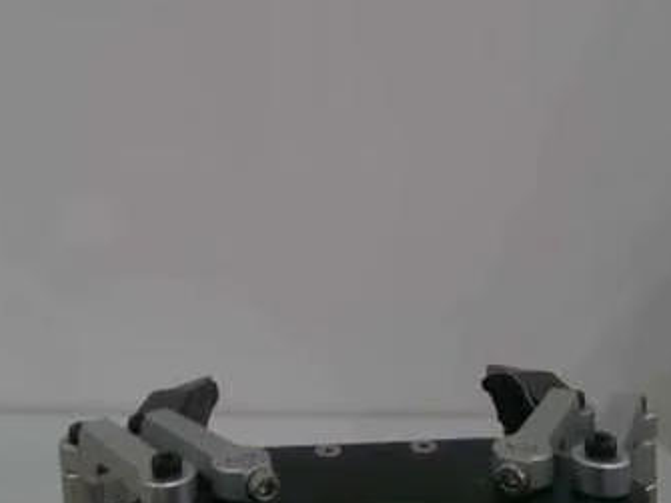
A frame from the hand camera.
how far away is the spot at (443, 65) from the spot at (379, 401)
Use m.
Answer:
0.299 m or so.
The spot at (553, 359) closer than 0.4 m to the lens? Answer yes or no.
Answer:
no
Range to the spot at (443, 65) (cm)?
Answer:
About 52.9 cm.
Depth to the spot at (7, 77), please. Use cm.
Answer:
Roughly 54.8 cm.
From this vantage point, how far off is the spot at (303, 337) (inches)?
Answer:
The spot at (303, 337) sits about 23.3 in away.
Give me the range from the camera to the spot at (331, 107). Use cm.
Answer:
Approximately 54.1 cm.
